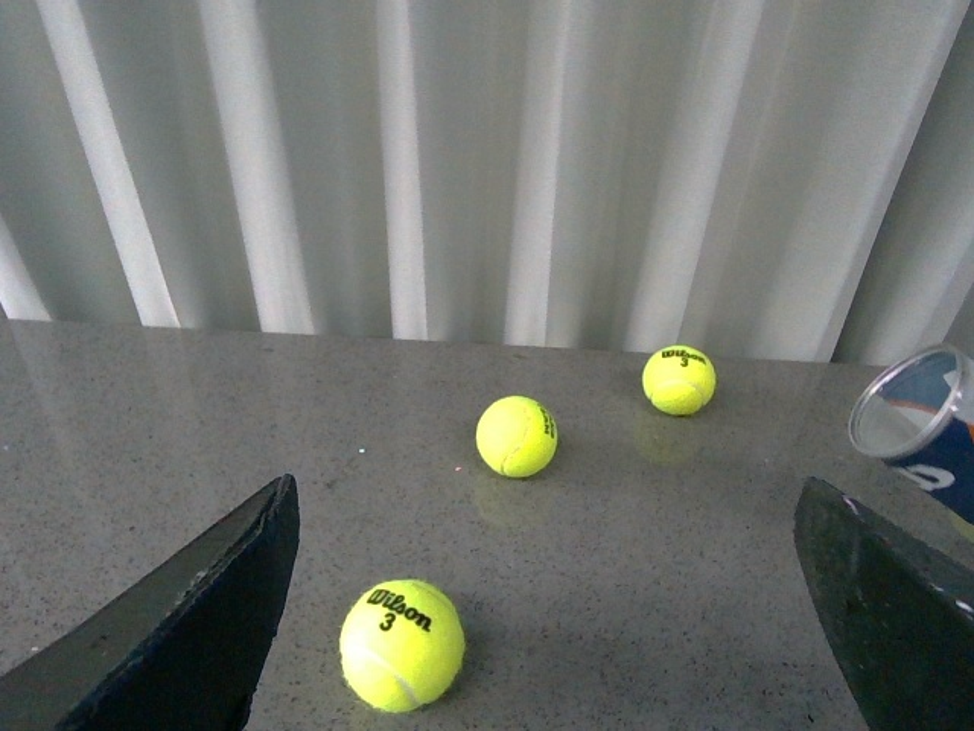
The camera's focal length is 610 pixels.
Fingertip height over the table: 26 centimeters
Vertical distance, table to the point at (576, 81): 28 centimeters
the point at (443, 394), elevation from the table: 0 centimeters
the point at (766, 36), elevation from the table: 33 centimeters
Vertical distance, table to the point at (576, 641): 0 centimeters
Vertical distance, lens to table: 33 centimeters
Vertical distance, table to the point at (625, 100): 27 centimeters
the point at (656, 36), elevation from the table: 33 centimeters
